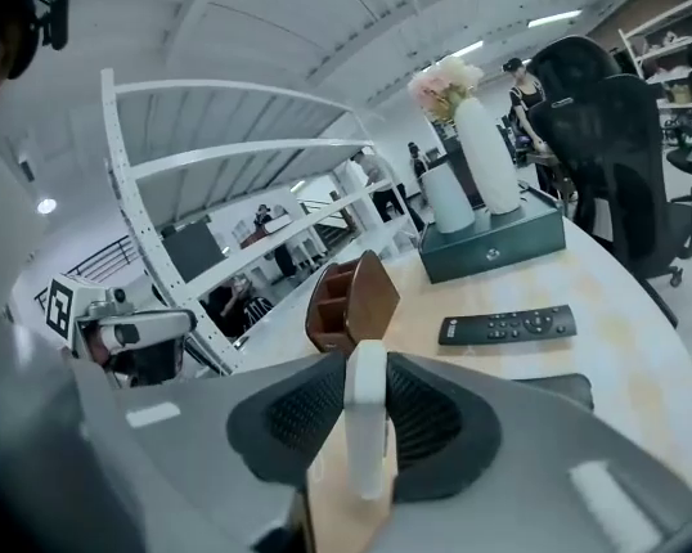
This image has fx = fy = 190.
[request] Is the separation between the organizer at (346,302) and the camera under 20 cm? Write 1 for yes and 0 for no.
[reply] 0
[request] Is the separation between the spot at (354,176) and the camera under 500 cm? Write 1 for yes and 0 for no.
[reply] 1
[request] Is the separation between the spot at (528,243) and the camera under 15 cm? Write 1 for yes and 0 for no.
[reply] 0
